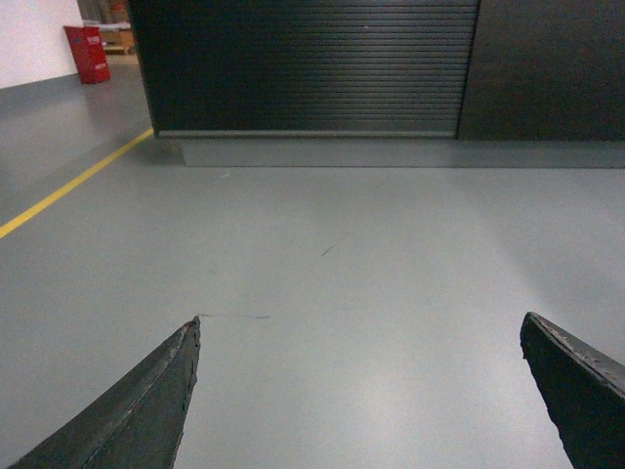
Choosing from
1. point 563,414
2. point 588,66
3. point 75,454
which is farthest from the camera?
point 588,66

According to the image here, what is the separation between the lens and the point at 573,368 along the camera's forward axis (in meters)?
0.08

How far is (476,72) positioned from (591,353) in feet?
5.65

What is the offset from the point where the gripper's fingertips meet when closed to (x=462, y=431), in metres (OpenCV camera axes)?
(0.250, 0.323, 0.611)

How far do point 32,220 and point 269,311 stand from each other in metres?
1.05

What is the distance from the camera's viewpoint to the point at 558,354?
83 mm

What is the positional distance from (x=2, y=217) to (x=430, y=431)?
63.55 inches

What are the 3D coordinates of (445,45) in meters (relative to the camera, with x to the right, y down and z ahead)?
(0.493, -0.774, 1.533)

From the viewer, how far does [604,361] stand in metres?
0.10

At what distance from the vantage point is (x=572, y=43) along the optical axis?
1.50 metres

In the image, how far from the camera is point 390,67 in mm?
1584

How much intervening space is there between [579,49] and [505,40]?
0.949 ft

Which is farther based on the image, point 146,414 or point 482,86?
point 482,86

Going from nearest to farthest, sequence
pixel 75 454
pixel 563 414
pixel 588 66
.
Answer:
1. pixel 75 454
2. pixel 563 414
3. pixel 588 66

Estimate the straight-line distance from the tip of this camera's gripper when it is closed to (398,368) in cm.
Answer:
78.8

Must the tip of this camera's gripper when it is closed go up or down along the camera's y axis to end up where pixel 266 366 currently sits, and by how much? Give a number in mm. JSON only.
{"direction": "down", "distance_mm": 244}

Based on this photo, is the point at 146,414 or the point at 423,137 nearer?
the point at 146,414

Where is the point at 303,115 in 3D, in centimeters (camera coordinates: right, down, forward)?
(-7.3, -54.8, 169.4)

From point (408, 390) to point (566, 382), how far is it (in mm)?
767

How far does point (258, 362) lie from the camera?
0.84m

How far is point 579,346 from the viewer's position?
3.81 inches

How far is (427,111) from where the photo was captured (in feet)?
5.45

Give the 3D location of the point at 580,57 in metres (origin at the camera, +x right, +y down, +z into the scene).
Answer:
(1.014, -0.722, 1.522)

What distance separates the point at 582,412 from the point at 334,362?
2.639ft

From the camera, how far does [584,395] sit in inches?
3.01

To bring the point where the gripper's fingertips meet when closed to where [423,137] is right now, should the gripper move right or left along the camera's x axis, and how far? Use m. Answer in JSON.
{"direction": "right", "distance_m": 0.444}

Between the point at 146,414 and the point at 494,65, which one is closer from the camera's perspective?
the point at 146,414
